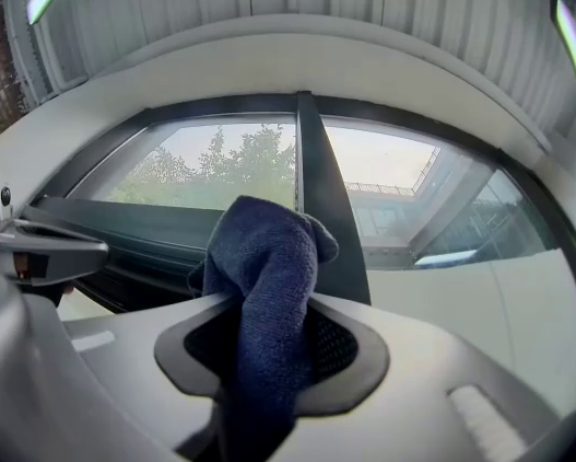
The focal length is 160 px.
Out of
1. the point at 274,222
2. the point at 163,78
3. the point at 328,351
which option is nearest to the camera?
the point at 328,351

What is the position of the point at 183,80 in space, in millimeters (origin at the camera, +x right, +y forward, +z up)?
(-491, 508, 707)

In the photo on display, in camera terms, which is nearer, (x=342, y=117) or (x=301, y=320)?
(x=301, y=320)

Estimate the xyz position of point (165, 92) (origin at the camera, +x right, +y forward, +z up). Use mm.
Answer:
(-615, 539, 693)

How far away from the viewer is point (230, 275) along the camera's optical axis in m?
0.094

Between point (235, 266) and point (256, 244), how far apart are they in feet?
0.058

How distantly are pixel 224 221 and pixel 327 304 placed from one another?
7.8 centimetres

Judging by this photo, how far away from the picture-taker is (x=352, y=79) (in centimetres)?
53.4

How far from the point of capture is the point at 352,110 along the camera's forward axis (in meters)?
0.603

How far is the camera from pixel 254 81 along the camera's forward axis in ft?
1.824

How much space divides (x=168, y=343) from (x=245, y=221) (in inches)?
2.89

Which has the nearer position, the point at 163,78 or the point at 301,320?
the point at 301,320

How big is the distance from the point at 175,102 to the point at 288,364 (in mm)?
1063

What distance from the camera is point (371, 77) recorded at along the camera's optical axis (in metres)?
0.515

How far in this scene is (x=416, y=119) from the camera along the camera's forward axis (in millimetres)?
612

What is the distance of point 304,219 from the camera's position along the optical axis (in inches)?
3.91

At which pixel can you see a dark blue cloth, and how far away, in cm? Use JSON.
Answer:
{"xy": [265, 266], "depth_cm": 8.7}

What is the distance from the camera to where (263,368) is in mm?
67
